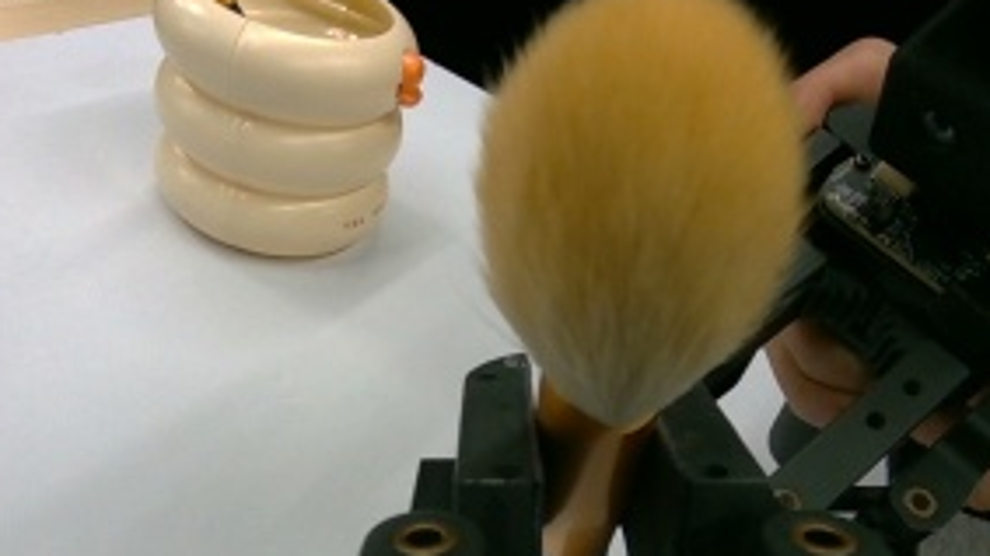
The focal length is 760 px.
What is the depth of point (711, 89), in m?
0.06
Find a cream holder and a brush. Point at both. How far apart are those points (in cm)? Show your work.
Cream holder: at (285, 78), depth ≈ 27.5 cm
Brush: at (641, 176), depth ≈ 6.0 cm
Difference across the image ≈ 13.0 cm
Depth difference = 27.5 − 6.0 = 21.5 cm
Total distance = √(difference across the image² + depth difference²) = √(13.0² + 21.5²) = 25.1 cm
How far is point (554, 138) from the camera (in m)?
0.06
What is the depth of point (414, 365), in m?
0.32
